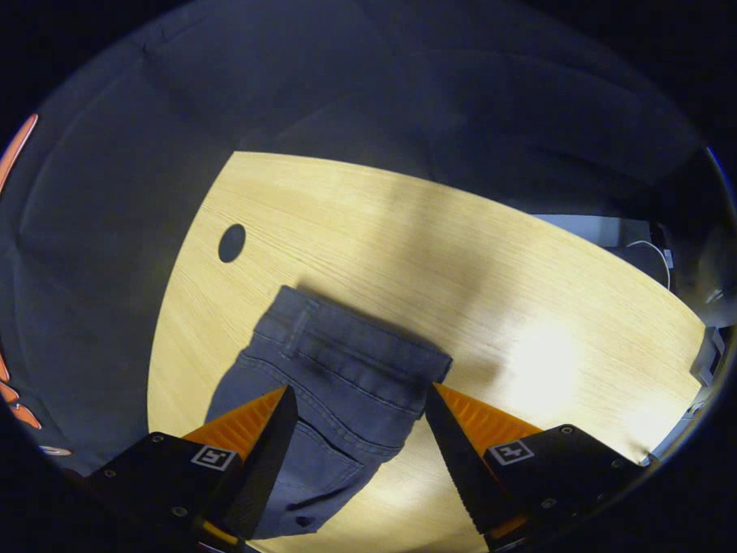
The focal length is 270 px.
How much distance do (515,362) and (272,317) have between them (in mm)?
211

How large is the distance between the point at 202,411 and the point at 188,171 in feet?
1.37

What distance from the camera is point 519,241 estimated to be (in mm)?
177

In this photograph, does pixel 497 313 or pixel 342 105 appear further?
pixel 342 105

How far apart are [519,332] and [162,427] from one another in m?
0.65

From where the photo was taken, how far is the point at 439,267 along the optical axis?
197mm

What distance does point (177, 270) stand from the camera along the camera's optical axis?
0.35 m

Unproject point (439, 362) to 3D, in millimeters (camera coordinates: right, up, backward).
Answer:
(51, -68, -168)

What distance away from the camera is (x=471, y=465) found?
0.07 m

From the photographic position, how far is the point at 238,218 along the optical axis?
0.31 m

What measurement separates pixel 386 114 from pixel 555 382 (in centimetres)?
57.8

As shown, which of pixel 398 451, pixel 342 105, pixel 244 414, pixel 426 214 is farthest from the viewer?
pixel 342 105

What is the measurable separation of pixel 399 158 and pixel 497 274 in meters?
0.52

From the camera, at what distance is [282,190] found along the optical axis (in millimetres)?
286

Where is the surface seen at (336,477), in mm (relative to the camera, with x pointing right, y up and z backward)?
(-24, -196, -157)

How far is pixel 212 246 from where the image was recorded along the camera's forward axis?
31.7 centimetres

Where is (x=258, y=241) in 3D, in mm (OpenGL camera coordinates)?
(-127, 47, -279)

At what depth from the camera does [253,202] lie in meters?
0.30

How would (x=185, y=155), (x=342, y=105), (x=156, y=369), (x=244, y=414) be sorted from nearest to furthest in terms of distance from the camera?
(x=244, y=414)
(x=185, y=155)
(x=156, y=369)
(x=342, y=105)

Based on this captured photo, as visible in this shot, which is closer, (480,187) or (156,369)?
(156,369)

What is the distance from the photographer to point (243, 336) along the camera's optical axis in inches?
10.07

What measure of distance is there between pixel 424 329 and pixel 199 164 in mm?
423

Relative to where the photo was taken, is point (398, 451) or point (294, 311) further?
point (294, 311)
